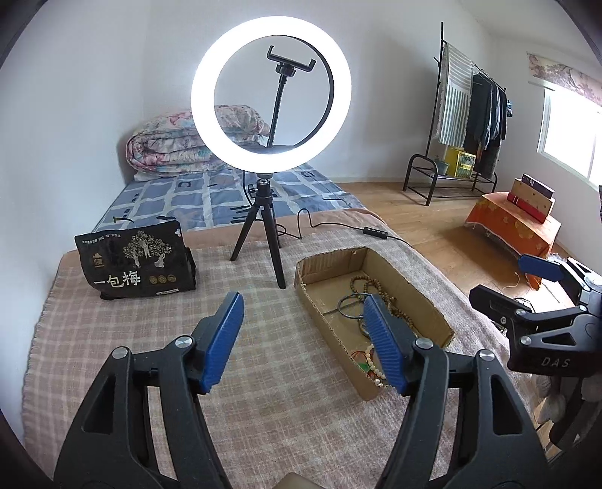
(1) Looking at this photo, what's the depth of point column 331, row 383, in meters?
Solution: approx. 0.279 m
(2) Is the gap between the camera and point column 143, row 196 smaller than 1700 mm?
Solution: yes
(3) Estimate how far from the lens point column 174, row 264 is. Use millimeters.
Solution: approx. 365 mm
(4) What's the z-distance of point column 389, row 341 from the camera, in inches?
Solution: approx. 3.1 in
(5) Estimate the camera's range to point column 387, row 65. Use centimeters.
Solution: approx. 150.3 cm
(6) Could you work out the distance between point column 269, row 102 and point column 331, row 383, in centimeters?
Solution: approx. 165.9 cm
